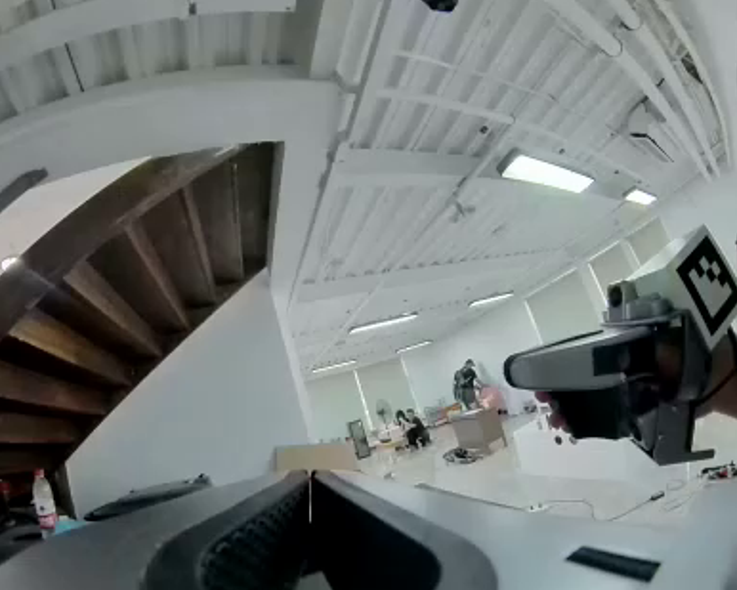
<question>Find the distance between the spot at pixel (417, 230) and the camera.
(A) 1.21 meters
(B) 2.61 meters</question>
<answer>(B)</answer>
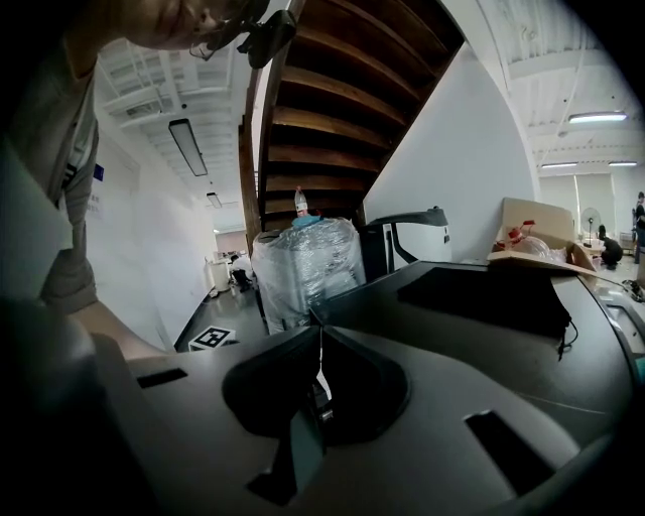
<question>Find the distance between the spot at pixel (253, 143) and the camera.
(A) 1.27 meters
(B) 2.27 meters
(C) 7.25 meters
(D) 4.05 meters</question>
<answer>(A)</answer>
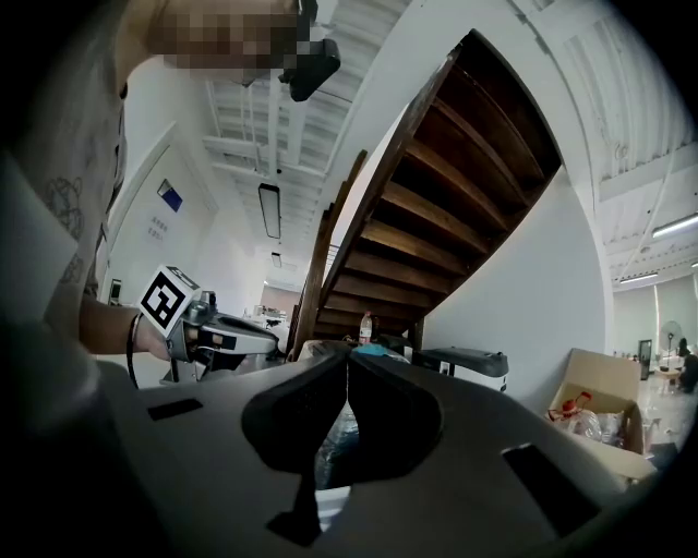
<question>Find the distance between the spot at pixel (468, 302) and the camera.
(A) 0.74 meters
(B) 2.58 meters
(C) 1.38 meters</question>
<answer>(C)</answer>
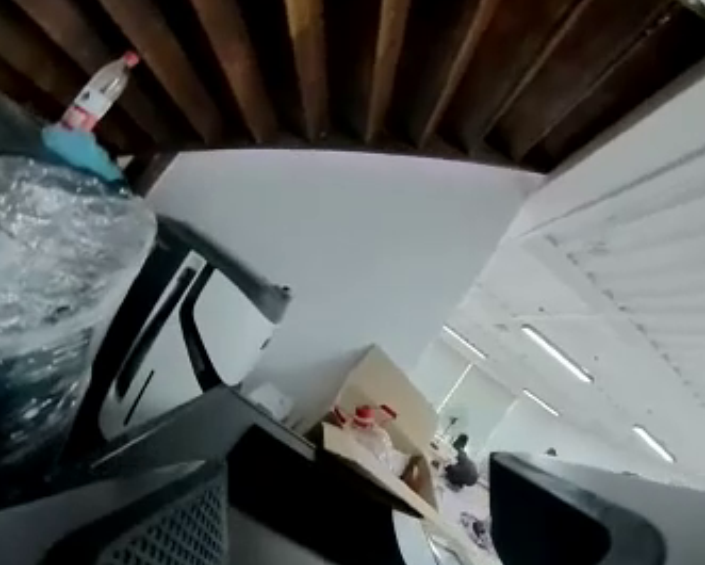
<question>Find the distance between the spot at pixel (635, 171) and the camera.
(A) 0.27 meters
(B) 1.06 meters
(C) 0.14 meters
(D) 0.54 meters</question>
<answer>(B)</answer>
